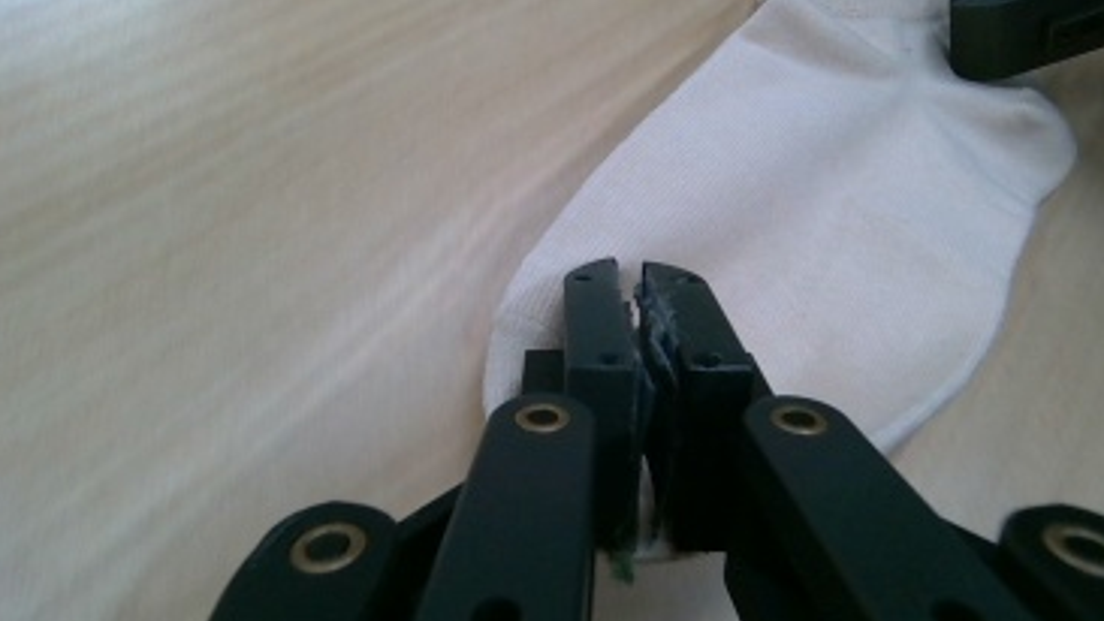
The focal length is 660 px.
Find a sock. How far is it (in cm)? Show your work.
Location: (834, 176)
Endpoints: (646, 118), (966, 379)
Size in the image = √((966 − 646)² + (379 − 118)²) = 413 px
Actual size ≈ 8.0 cm
Depth = focal length × actual size ÷ size in the image = 660 × 8.0 ÷ 413 = 12.8 cm
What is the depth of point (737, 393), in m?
0.076
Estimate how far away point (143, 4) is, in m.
0.120
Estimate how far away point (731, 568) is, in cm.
7.8
